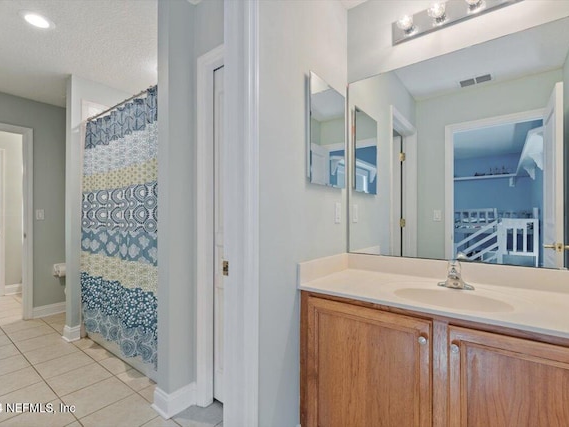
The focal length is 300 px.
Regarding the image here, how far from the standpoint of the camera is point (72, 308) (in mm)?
2762

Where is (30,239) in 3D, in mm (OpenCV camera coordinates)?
(-2802, 287, 3281)

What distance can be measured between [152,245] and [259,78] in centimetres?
132

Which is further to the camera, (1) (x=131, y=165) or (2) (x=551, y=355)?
(1) (x=131, y=165)

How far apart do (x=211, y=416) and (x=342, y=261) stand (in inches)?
45.5

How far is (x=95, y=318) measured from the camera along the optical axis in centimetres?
254

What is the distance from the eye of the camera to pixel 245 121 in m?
1.22

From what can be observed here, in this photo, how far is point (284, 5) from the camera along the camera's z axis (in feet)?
4.53

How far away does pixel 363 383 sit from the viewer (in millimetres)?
1233

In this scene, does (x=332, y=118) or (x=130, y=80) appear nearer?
(x=332, y=118)

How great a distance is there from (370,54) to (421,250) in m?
1.22

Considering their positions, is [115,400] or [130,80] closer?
[115,400]

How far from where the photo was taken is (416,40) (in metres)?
1.67

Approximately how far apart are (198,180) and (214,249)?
427 mm

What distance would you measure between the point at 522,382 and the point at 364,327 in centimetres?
52

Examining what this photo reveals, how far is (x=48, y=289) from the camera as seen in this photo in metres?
3.41

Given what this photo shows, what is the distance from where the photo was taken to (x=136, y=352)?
2.08 meters

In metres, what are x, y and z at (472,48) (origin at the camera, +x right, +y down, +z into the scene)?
(0.96, -0.84, 1.51)

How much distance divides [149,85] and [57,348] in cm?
256

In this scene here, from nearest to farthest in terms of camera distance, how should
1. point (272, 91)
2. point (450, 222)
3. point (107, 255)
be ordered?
point (272, 91) < point (450, 222) < point (107, 255)

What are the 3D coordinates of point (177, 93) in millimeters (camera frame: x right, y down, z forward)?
(-619, -694, 1718)

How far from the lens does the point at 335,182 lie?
172 cm

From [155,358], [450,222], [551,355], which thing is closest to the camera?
[551,355]
